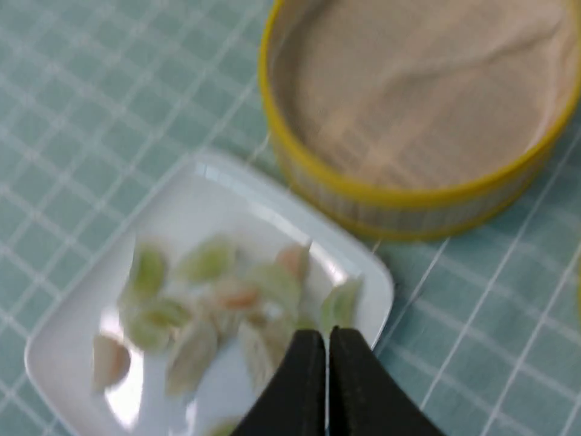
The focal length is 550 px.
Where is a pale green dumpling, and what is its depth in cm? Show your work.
Position in the image: (207, 262)
Edge pixels: (183, 279), (233, 243)
Size in pixels = sqrt((233 - 183)^2 + (279 - 243)^2) = 62 px
True size ≈ 5.3 cm
Depth = focal length * true size / size in pixels = 550 * 5.3 / 62 = 47.0 cm
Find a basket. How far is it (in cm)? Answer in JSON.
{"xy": [422, 89], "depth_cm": 49.5}
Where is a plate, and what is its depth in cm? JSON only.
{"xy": [212, 197], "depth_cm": 50.1}
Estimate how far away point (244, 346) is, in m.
0.442
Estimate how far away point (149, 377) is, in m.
0.444
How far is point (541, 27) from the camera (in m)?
0.467
